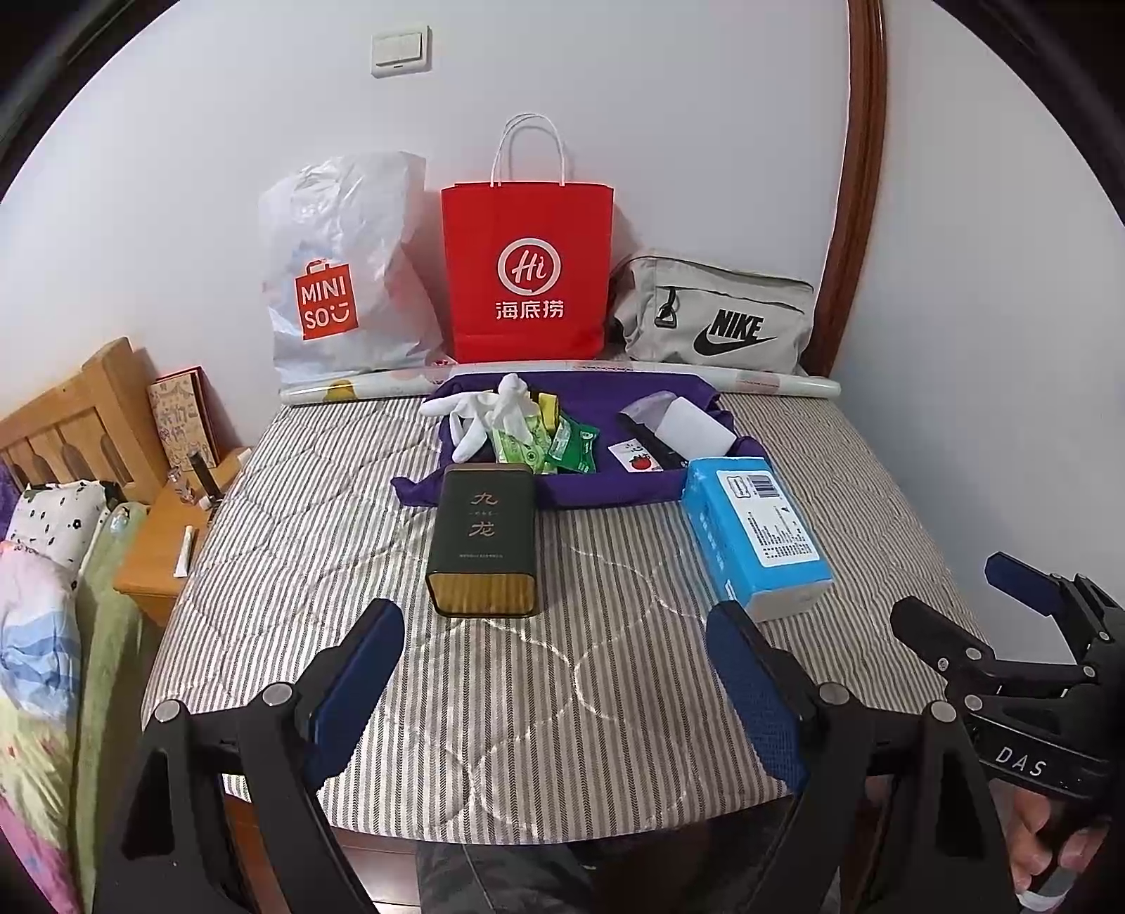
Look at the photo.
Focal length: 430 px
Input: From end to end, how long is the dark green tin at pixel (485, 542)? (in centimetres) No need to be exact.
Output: About 13 cm.
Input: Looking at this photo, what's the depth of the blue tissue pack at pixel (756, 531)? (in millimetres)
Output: About 334 mm.
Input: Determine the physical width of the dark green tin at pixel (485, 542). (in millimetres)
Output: About 79 mm.
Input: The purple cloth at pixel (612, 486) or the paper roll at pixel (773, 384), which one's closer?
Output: The purple cloth.
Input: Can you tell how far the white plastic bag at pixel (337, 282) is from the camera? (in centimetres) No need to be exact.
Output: About 45 cm.
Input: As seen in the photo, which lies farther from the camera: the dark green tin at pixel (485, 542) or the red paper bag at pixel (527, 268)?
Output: The red paper bag.
